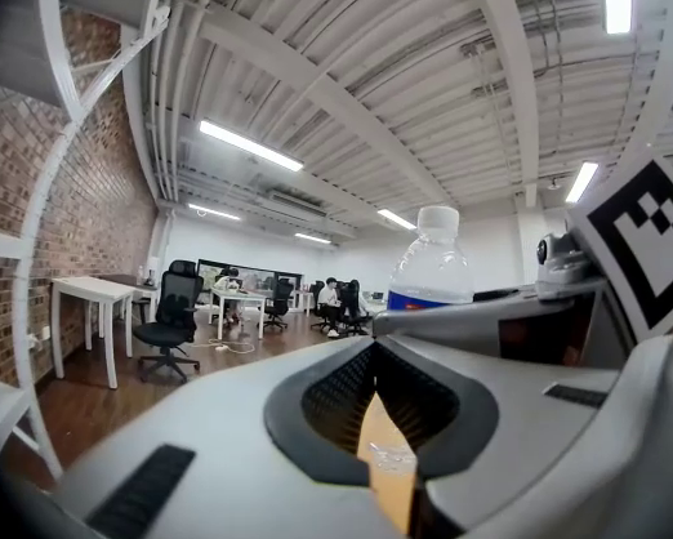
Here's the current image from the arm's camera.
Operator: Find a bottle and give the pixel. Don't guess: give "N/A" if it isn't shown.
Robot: column 431, row 268
